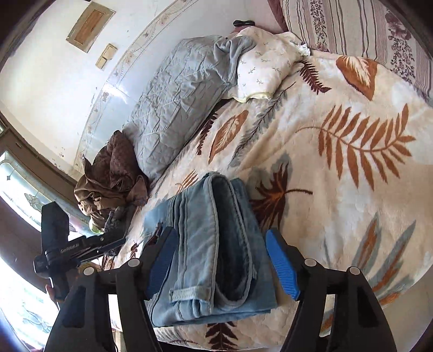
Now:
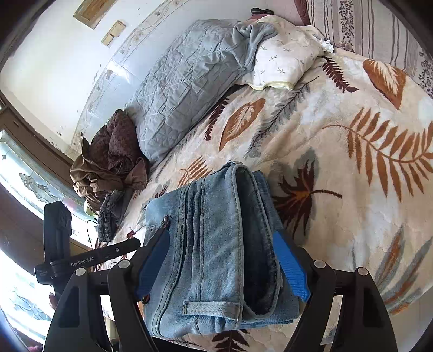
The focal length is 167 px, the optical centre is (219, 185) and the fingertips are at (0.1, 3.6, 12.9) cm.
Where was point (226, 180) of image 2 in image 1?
[204, 188]
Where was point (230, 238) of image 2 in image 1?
[208, 236]
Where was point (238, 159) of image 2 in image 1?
[222, 170]
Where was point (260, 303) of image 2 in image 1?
[234, 292]
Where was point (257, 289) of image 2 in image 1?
[234, 280]
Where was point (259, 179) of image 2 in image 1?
[237, 185]
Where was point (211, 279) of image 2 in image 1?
[191, 270]
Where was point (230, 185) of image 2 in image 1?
[208, 192]
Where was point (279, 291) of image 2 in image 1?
[251, 281]
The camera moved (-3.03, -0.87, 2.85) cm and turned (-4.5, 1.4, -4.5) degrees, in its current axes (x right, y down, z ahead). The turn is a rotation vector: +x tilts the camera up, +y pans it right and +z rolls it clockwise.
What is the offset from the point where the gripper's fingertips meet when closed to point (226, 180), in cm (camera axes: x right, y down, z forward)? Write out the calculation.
In image 1: (204, 188)
Lens distortion: small
Corrected for the turn = (204, 188) rotated by (4.5, -1.4, 4.5) degrees = (200, 174)
Shift in x = 200 − 226 = -26 px
Pixels from centre = 200 − 219 = -19 px
Depth = (focal length × move right − pixels from centre × move ahead) / shift = (167 × (-3.03) − (-19) × 2.85) / (-26) = (-506.01 − (-54.15)) / (-26) = -451.86 / (-26) = 17.4 cm
Right of the camera = (x − centre x) × depth / focal length = (226 − 219) × 17.4 / 167 = 0.7 cm
Down from the camera = (y − centre y) × depth / focal length = (180 − 185) × 17.4 / 167 = -0.5 cm
Offset = (right, down, depth) − fingertips = (0.7, -0.5, 17.4) − (0.1, 3.6, 12.9) = (0.6, -4.1, 4.5) cm
Would closing now pinch that exact spot? no
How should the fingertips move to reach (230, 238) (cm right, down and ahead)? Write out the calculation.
In image 1: (208, 236)
Lens distortion: too large to triangulate
Depth by eye ≈ 13.9 cm
Right of the camera = (x − centre x) × depth / focal length = (230 − 219) × 13.9 / 167 = 0.9 cm
Down from the camera = (y − centre y) × depth / focal length = (238 − 185) × 13.9 / 167 = 4.4 cm
Offset = (right, down, depth) − fingertips = (0.9, 4.4, 13.9) − (0.1, 3.6, 12.9) = (0.8, 0.8, 1.0) cm
Would closing now pinch that exact spot? maybe
